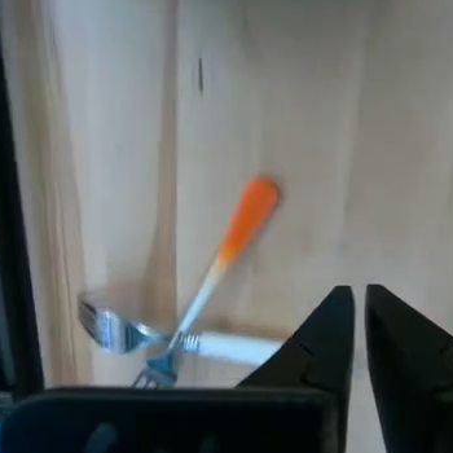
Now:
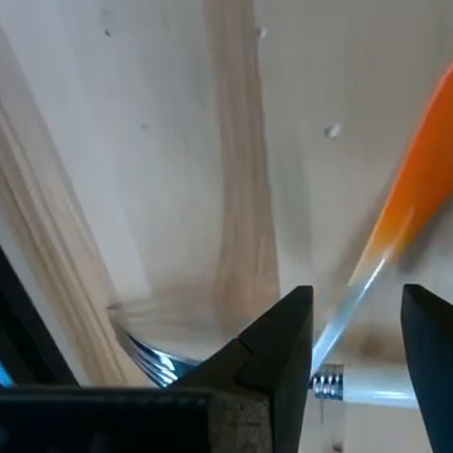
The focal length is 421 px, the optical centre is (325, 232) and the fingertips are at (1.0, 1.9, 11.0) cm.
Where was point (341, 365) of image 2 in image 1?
[200, 332]
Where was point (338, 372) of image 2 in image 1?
[198, 336]
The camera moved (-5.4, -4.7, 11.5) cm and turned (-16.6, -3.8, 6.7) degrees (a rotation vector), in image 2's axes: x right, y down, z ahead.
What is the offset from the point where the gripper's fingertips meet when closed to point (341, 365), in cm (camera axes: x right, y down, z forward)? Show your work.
Same point in image 1: (200, 332)
Lens distortion: small
With the camera's turn undone = (200, 332) rotated by (16.6, 3.8, -6.7) degrees = (238, 219)
Disparity in y = 219 - 365 = -146 px
Pixels from centre = 219 - 232 = -13 px
Depth = (focal length × move down - pixels from centre × move ahead) / disparity = (421 × (-4.7) - (-13) × 11.5) / (-146) = (-1978.7 - (-149.5)) / (-146) = -1829.2 / (-146) = 12.5 cm
Right of the camera = (x - centre x) × depth / focal length = (341 - 325) × 12.5 / 421 = 0.5 cm
Down from the camera = (y - centre y) × depth / focal length = (365 - 232) × 12.5 / 421 = 3.9 cm
From the fingertips = (right, down, depth) - fingertips = (0.5, 3.9, 12.5) - (1.0, 1.9, 11.0) = (-0.5, 2.0, 1.5) cm
Between the fingers? no
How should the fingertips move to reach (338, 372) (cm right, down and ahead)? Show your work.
Same point in image 1: (198, 336)
Lens distortion: small
With the camera's turn undone = (198, 336) rotated by (16.6, 3.8, -6.7) degrees = (237, 223)
Disparity in y = 223 - 372 = -149 px
Pixels from centre = 223 - 232 = -9 px
Depth = (focal length × move down - pixels from centre × move ahead) / disparity = (421 × (-4.7) - (-9) × 11.5) / (-149) = (-1978.7 - (-103.5)) / (-149) = -1875.2 / (-149) = 12.6 cm
Right of the camera = (x - centre x) × depth / focal length = (338 - 325) × 12.6 / 421 = 0.4 cm
Down from the camera = (y - centre y) × depth / focal length = (372 - 232) × 12.6 / 421 = 4.2 cm
From the fingertips = (right, down, depth) - fingertips = (0.4, 4.2, 12.6) - (1.0, 1.9, 11.0) = (-0.6, 2.3, 1.6) cm
Between the fingers? no
